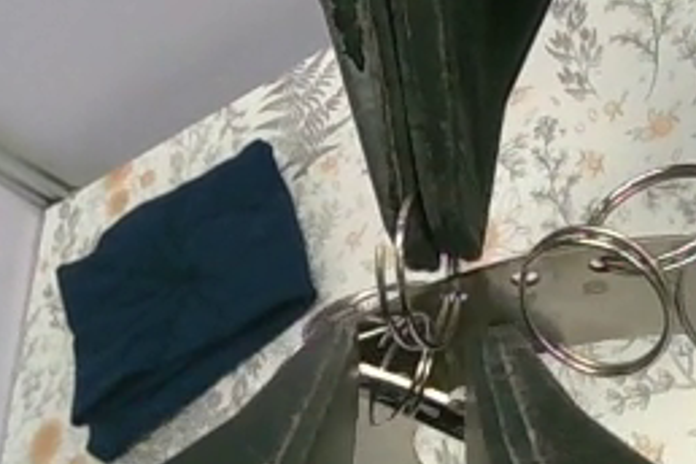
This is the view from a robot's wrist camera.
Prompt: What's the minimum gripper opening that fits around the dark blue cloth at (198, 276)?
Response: Maybe 8.3 in.

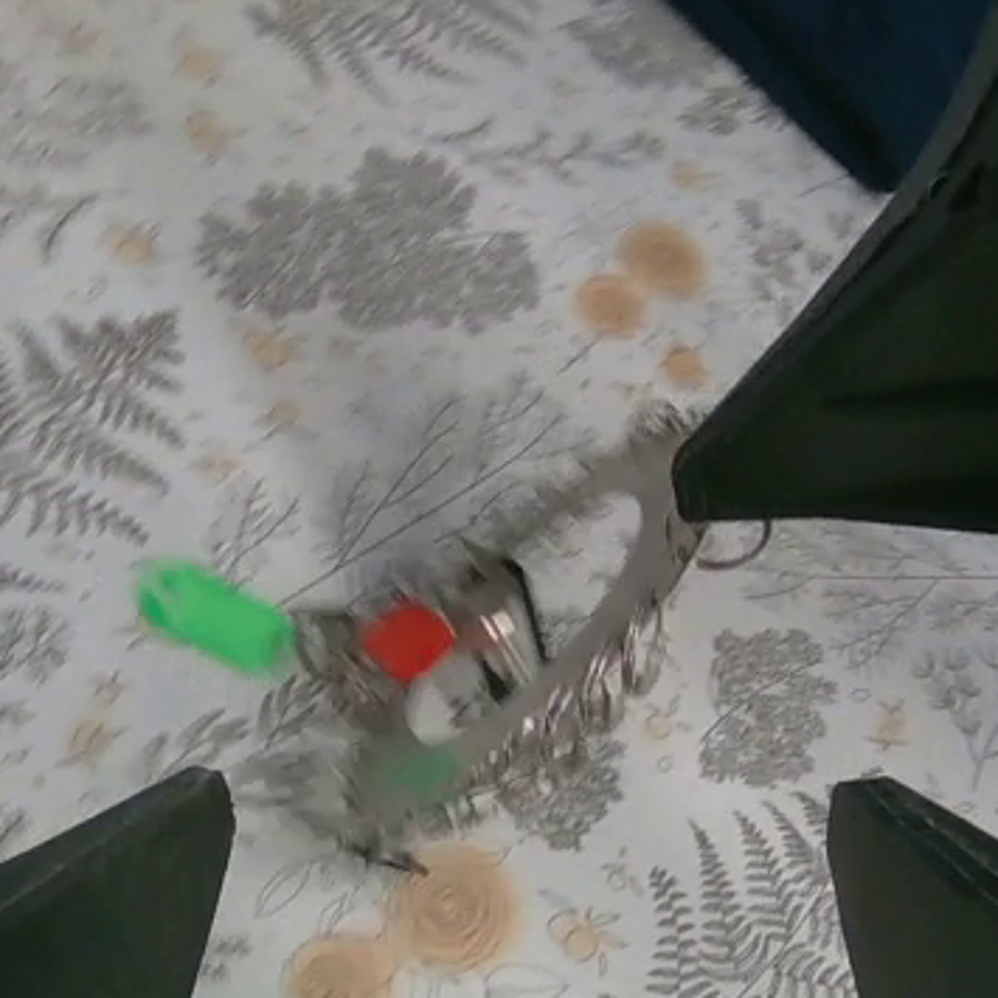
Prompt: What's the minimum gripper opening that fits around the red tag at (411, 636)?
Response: Maybe 0.9 in.

